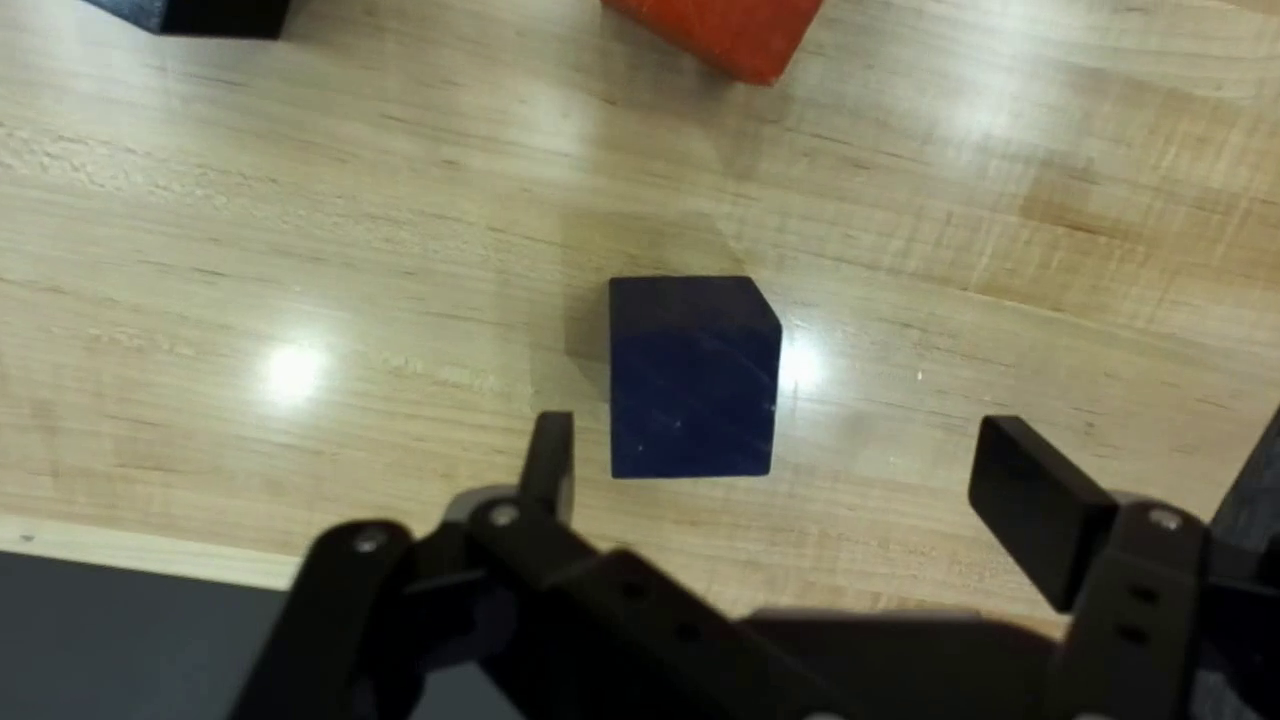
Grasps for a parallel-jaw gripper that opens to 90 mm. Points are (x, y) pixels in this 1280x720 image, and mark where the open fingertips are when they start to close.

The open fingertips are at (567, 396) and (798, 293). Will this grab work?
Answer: Yes

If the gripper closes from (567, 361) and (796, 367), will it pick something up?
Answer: Yes

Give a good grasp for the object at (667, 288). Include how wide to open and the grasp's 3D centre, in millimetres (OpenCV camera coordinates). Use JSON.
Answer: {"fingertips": [[577, 369], [787, 364]], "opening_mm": 71, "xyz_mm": [14, 2, 247]}

